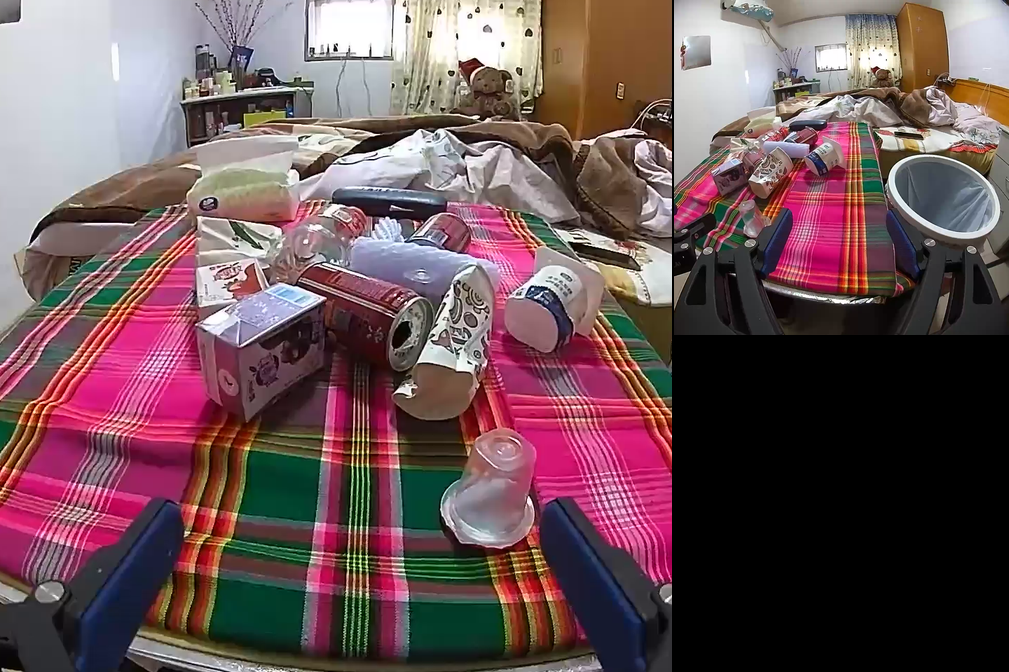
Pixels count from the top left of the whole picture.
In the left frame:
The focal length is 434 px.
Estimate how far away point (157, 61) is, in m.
1.64
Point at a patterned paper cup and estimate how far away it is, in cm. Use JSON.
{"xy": [453, 343], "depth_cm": 21.8}
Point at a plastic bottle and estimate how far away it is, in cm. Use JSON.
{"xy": [324, 235], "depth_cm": 33.7}
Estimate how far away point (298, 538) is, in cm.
17.8
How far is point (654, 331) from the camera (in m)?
0.69
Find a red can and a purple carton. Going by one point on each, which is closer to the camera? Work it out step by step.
Red can: at (372, 312), depth ~ 24.5 cm
Purple carton: at (261, 350), depth ~ 21.7 cm
Depths: 21.7 < 24.5
Closer to the camera: purple carton
